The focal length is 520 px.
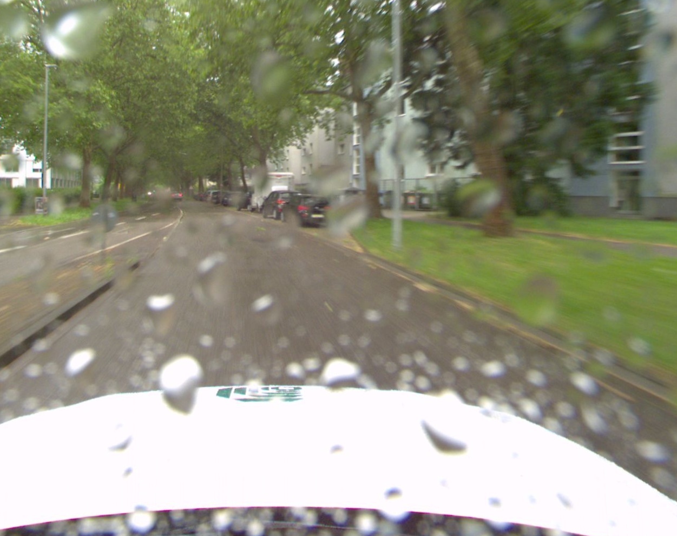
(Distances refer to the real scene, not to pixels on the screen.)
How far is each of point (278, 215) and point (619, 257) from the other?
65.7 feet

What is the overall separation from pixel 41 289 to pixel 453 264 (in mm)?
6476

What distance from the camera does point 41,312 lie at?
18.6 feet

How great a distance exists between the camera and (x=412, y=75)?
2640 centimetres

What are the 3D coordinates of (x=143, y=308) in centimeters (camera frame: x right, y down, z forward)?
(-246, 51, 639)

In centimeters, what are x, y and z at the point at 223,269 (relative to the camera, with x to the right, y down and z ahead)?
(-222, 2, 982)

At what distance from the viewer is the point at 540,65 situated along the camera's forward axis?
21132 mm

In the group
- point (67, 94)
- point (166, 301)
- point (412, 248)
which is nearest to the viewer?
point (166, 301)

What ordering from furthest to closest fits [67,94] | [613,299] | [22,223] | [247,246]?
1. [67,94]
2. [22,223]
3. [247,246]
4. [613,299]

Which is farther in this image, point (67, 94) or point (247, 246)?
point (67, 94)

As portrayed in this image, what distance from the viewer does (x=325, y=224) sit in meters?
23.5

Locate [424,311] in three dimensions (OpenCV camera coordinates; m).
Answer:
(0.97, 0.49, 6.78)

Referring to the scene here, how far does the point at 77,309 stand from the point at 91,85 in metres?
29.6

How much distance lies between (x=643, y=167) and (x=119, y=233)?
29.5 meters

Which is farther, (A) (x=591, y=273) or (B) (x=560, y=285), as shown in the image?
(A) (x=591, y=273)

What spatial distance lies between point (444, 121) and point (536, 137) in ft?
16.3

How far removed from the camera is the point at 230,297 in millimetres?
7245

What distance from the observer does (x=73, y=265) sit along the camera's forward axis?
9293 millimetres

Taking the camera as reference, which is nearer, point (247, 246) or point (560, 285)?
point (560, 285)

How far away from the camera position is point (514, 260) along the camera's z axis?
34.0ft

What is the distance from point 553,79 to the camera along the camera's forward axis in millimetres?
21330

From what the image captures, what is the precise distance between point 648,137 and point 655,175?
2026mm

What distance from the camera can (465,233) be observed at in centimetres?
1503
